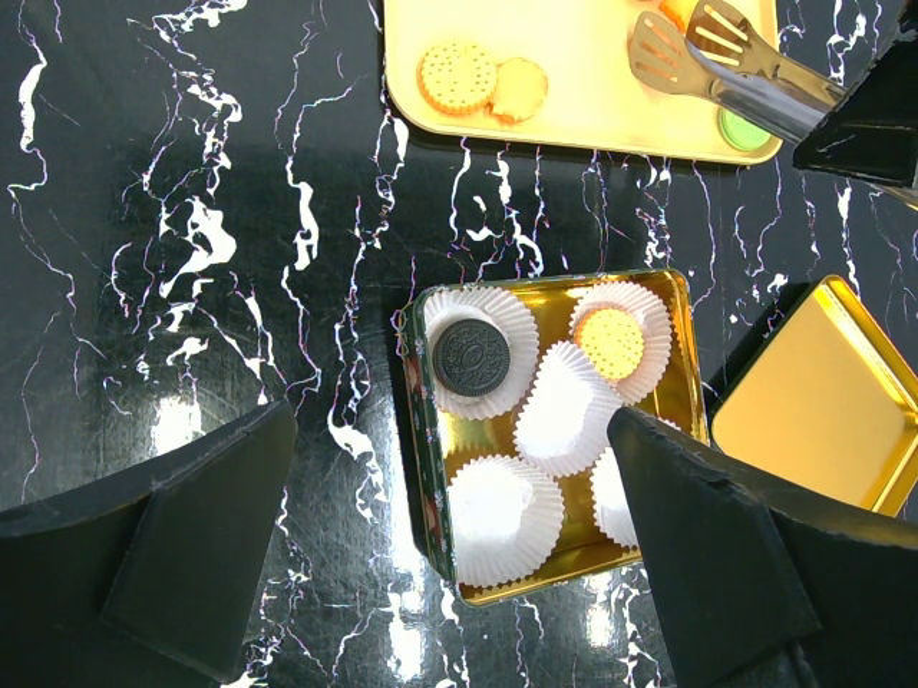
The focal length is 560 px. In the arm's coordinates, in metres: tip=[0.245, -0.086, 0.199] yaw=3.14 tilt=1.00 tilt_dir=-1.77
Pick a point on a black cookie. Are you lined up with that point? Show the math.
Black cookie: pixel (469, 351)
Going straight down, the gripper lands at: (362, 412)
Error right in the image ~ 0.059 m
Error up in the image ~ 0.036 m
Image right, in the arm's axes = (cos(yaw), sin(yaw)) = (cos(3.14), sin(3.14)) = (-1.000, 0.002)
Image up, in the arm's axes = (-sin(yaw), cos(yaw)) = (-0.002, -1.000)
Move = error right * image right + error up * image up = 0.059 * (-1.000, 0.002) + 0.036 * (-0.002, -1.000) = (-0.059, -0.036) m
New position = tip + move = (0.245, -0.086) + (-0.059, -0.036) = (0.186, -0.122) m
Length of the move = sqrt((-0.059)**2 + (-0.036)**2) = 0.069 m
Lined up (within 0.02 m)? 0.069 >= 0.02, so no
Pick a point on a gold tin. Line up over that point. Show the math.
Gold tin: pixel (476, 436)
Going straight down, the gripper lands at: (362, 412)
Error right in the image ~ 0.064 m
Error up in the image ~ -0.013 m
Image right, in the arm's axes = (cos(yaw), sin(yaw)) = (cos(3.14), sin(3.14)) = (-1.000, 0.002)
Image up, in the arm's axes = (-sin(yaw), cos(yaw)) = (-0.002, -1.000)
Move = error right * image right + error up * image up = 0.064 * (-1.000, 0.002) + (-0.013) * (-0.002, -1.000) = (-0.064, 0.013) m
New position = tip + move = (0.245, -0.086) + (-0.064, 0.013) = (0.181, -0.073) m
Length of the move = sqrt((-0.064)**2 + 0.013**2) = 0.065 m
Lined up to begin with (within 0.02 m)? 0.065 >= 0.02, so no
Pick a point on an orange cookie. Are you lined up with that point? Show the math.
Orange cookie: pixel (456, 72)
Going straight down, the gripper lands at: (362, 412)
Error right in the image ~ 0.048 m
Error up in the image ~ 0.209 m
Image right, in the arm's axes = (cos(yaw), sin(yaw)) = (cos(3.14), sin(3.14)) = (-1.000, 0.002)
Image up, in the arm's axes = (-sin(yaw), cos(yaw)) = (-0.002, -1.000)
Move = error right * image right + error up * image up = 0.048 * (-1.000, 0.002) + 0.209 * (-0.002, -1.000) = (-0.048, -0.209) m
New position = tip + move = (0.245, -0.086) + (-0.048, -0.209) = (0.197, -0.295) m
Length of the move = sqrt((-0.048)**2 + (-0.209)**2) = 0.214 m
Lined up (within 0.02 m)? 0.214 >= 0.02, so no
